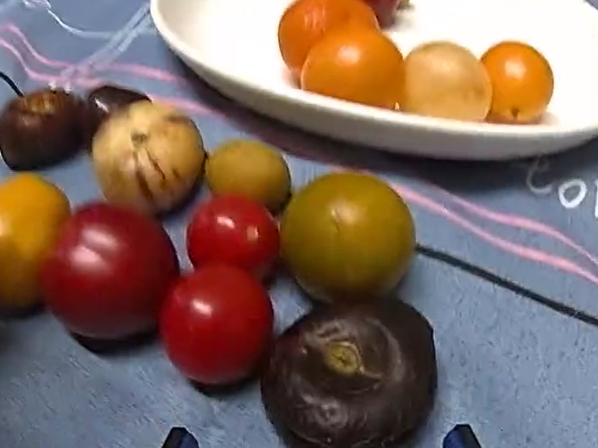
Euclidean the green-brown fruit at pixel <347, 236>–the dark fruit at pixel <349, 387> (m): 0.039
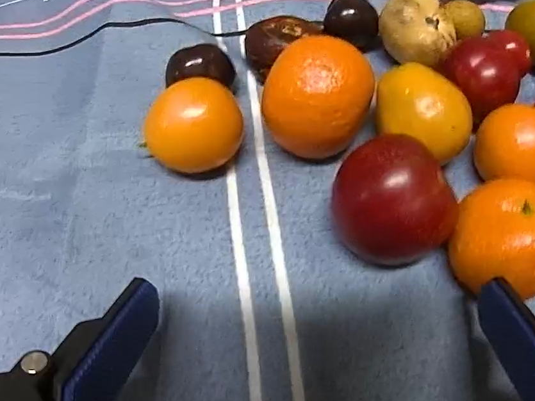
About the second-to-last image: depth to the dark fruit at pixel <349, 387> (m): 0.127
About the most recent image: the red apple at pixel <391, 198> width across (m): 0.038
